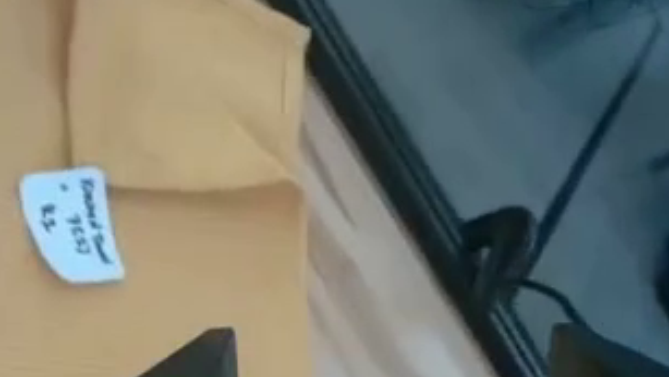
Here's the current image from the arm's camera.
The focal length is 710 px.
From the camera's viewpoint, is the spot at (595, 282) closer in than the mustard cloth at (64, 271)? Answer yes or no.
No
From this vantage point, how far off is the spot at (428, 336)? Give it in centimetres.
Estimated at 44.4 cm.
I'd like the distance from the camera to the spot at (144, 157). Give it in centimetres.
Looks like 31.6 cm.
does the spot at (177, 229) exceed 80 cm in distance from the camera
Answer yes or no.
No
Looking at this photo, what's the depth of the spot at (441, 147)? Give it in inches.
Maybe 89.2 in.
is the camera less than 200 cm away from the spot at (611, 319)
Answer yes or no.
No
